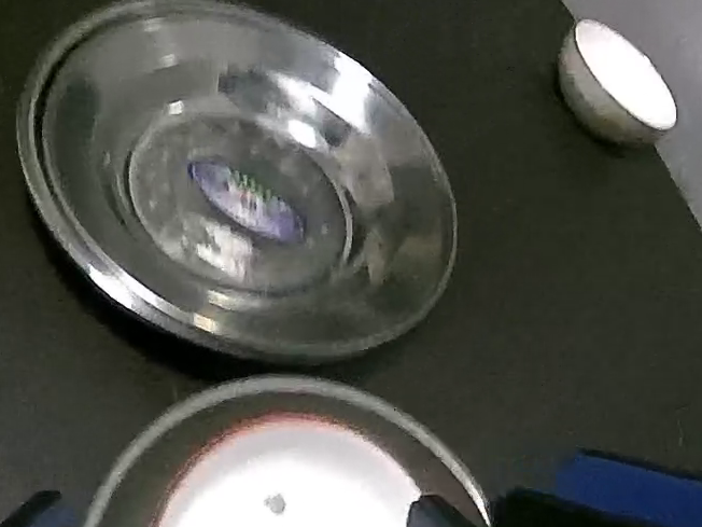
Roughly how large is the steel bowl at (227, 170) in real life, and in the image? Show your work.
True size ~ 16.1 cm
Opposite edges: (27, 87), (447, 275)
Apparent size = sqrt((447 - 27)**2 + (275 - 87)**2) = 460 px
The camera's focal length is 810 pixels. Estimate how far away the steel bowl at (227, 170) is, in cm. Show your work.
Distance = focal length * true size / apparent size = 810 * 16.1 / 460 = 28.4 cm
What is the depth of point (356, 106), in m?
0.32
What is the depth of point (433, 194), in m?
0.30
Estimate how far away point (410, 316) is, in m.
0.27
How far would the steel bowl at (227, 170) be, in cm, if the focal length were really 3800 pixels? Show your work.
Distance = focal length * true size / apparent size = 3800 * 16.1 / 460 = 133.0 cm
